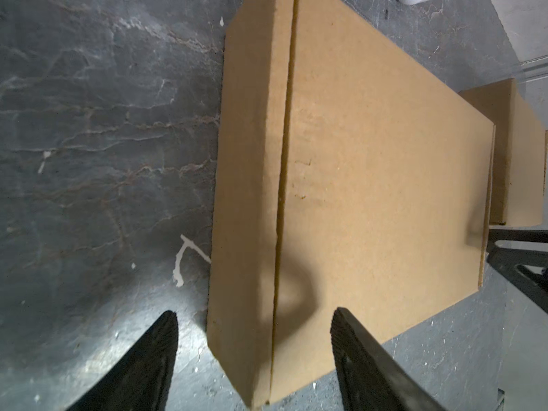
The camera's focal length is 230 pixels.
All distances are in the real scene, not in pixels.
dist pixel (102, 64) to pixel (439, 96) ... 20.7 centimeters.
pixel (225, 15) or pixel (102, 64) in front ... Pixel (102, 64).
pixel (346, 79) z distance from camera ... 10.8 centimeters.
distance from camera to pixel (186, 249) ... 11.9 centimeters.
pixel (1, 332) depth (from camera) ... 8.0 centimeters.
pixel (472, 239) distance from lens ... 23.4 centimeters.
